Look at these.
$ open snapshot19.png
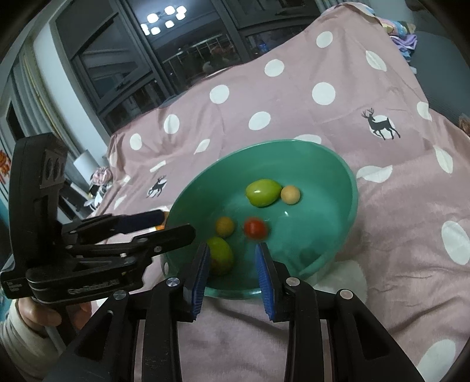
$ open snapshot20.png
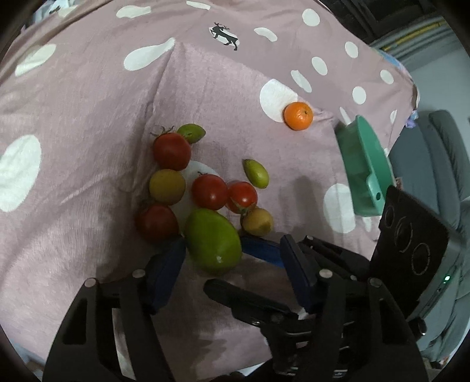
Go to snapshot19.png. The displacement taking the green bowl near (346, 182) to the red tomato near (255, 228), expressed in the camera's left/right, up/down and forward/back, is 0.08 m left, 0.05 m down and 0.07 m forward.
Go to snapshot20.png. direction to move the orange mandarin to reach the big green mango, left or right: left
